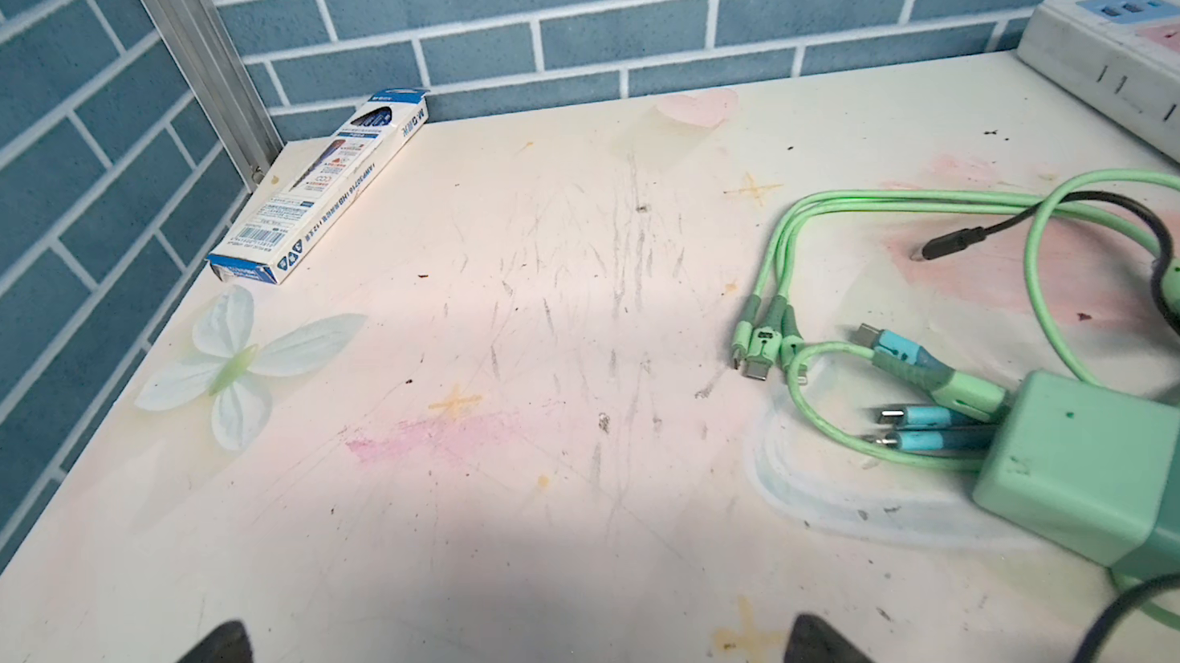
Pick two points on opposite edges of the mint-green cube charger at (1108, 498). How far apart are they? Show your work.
Physical span ~ 4.5 cm
Edge pixels: (1089, 558), (1142, 399)
Span in the image = sqrt((1142 - 1089)**2 + (558 - 399)**2) = 168 px
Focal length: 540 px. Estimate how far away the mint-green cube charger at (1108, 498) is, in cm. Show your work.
Depth = focal length * physical span / span in the image = 540 * 4.5 / 168 = 14.5 cm
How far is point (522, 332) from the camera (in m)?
0.261
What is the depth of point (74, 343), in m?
0.322
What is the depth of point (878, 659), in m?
0.154
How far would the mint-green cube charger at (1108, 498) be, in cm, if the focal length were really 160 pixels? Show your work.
Depth = focal length * physical span / span in the image = 160 * 4.5 / 168 = 4.3 cm
